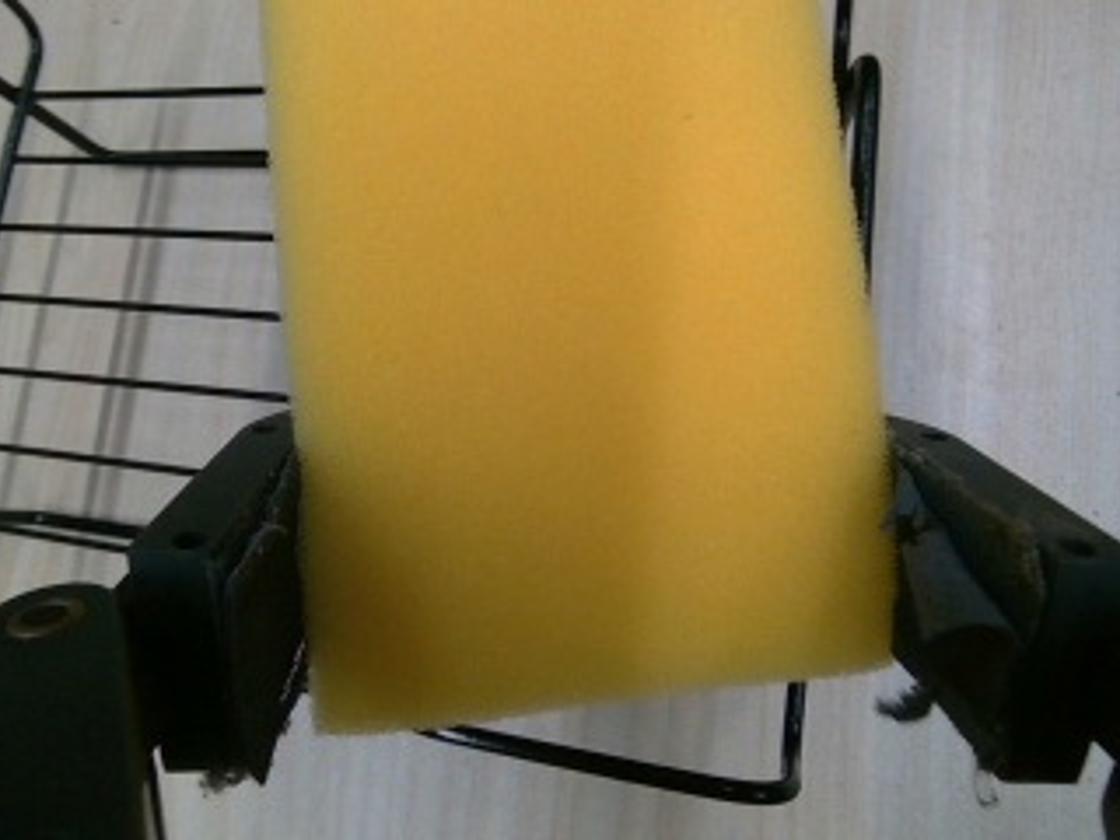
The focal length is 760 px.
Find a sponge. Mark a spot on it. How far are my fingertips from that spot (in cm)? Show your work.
Where the fingertips would meet: pixel (586, 470), depth ≈ 11.4 cm
Sponge: pixel (589, 442), depth ≈ 8.6 cm
Ahead = object depth − fingertip depth = 8.6 − 11.4 = -2.8 cm
Right of the fingertips ≈ -0.2 cm
Down from the fingertips ≈ -0.5 cm
Total distance = √(ahead² + right² + down²) = √((-2.8)² + (-0.2)² + (-0.5)²) = 2.9 cm
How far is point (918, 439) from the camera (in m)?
0.092
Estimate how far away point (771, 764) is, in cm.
16.0
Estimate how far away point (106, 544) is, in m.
0.197
